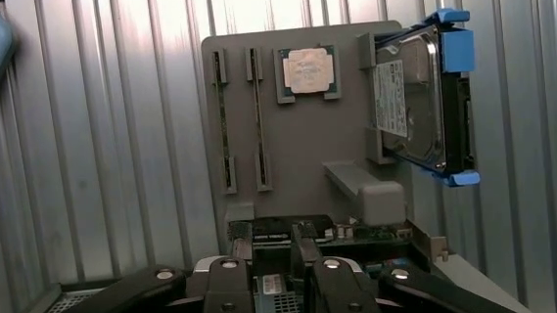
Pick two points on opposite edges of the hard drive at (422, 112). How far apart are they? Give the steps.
Physical size ≈ 10.2 cm
Edges: (421, 27), (424, 167)
Size in pixels = √((424 - 421)² + (167 - 27)²) = 140 px
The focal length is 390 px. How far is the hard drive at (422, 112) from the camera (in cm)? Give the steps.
Depth = focal length · physical size / size in pixels = 390 · 10.2 / 140 = 28.4 cm
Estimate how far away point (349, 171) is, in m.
0.365
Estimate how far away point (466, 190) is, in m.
0.412
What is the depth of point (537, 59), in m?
0.405
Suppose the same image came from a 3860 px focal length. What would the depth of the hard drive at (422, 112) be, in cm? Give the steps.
Depth = focal length · physical size / size in pixels = 3860 · 10.2 / 140 = 281.2 cm
